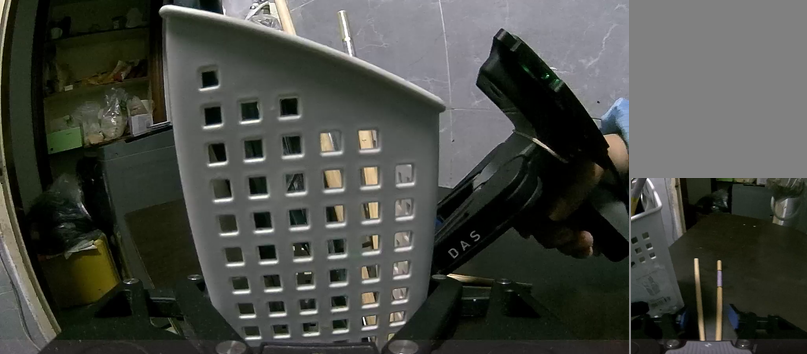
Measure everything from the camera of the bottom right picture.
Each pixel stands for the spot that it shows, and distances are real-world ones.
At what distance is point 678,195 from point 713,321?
906 mm

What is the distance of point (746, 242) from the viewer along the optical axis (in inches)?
13.07

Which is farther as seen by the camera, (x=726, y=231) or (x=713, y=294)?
(x=726, y=231)

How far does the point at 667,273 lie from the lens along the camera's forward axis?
0.397 feet

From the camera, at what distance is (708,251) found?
0.295 metres

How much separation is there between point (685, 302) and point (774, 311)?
14.8 centimetres

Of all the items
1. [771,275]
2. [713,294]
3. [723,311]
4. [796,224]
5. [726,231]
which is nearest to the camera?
[723,311]

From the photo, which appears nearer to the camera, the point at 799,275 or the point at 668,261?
the point at 668,261

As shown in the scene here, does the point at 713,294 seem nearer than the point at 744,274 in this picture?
Yes

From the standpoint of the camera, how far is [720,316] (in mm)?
166

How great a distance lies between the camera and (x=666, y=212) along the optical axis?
0.851m

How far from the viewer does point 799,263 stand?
0.886 feet

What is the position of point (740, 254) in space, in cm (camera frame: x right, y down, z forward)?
(5.2, -2.7, 28.6)

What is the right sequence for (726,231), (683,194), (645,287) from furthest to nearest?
(683,194), (726,231), (645,287)

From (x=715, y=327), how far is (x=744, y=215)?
111.8 centimetres

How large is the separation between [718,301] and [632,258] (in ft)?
0.456

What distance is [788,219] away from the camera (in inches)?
23.75

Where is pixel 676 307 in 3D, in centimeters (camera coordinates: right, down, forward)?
(-6.0, 5.7, 15.6)

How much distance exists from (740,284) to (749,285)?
0.057ft

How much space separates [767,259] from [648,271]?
0.831 ft

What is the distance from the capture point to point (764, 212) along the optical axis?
1.001 m

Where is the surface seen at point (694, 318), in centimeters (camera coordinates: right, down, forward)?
(-3.4, 7.4, 15.6)

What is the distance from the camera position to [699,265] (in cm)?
25.5
